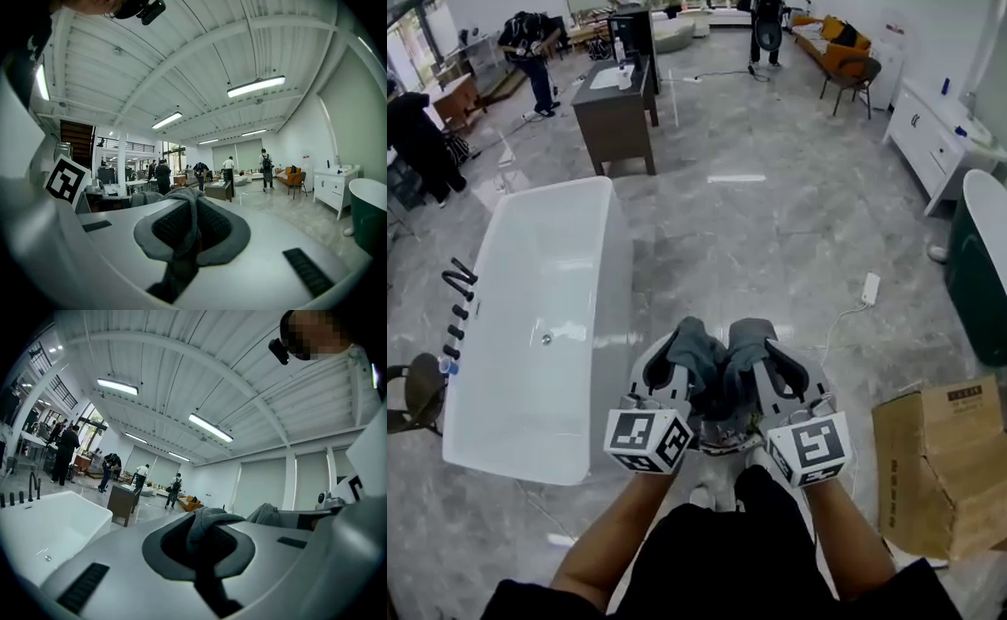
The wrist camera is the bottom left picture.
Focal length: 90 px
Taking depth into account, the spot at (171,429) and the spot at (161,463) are 2.77 m apart.
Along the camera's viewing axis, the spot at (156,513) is 2.61 m out.
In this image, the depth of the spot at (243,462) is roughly 3.07 m.
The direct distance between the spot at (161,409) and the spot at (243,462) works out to 3.16 m.
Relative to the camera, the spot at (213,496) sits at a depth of 3.64 m.
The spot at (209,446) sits 3.46 m from the camera.
